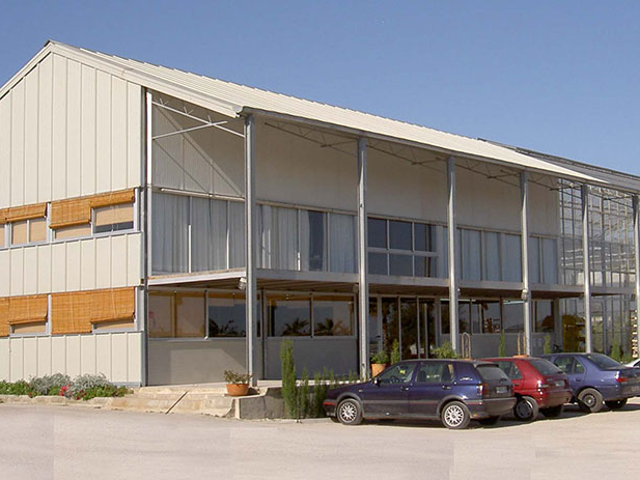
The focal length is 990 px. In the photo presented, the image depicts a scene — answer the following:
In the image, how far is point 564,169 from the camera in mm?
39722

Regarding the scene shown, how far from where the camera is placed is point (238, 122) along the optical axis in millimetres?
26336

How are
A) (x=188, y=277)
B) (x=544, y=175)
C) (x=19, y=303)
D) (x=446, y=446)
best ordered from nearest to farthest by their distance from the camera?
(x=446, y=446)
(x=188, y=277)
(x=19, y=303)
(x=544, y=175)

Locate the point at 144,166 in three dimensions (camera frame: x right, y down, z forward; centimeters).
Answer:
(-441, -186, 2511)

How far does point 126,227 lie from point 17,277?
4.82 metres

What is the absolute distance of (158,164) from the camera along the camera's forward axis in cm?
2531

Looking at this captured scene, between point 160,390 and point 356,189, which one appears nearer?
point 160,390

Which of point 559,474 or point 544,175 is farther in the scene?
point 544,175

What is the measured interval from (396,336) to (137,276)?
10128 mm

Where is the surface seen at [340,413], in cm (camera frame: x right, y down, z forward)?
(42, 353, 2010)

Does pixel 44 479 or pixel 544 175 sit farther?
pixel 544 175

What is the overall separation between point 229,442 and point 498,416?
18.1ft

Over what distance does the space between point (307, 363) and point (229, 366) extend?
117 inches

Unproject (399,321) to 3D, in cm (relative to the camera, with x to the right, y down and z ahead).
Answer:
(260, 267, 3203)

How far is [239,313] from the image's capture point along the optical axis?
88.4 feet

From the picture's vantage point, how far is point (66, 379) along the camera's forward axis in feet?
84.9

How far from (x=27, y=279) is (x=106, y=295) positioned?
11.8 feet

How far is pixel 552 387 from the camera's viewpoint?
20446 mm

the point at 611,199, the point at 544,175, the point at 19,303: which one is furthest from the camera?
the point at 611,199

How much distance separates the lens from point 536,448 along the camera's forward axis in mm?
14833

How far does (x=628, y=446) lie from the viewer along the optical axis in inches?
582

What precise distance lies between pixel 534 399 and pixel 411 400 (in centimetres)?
289

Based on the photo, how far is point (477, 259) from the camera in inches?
1363
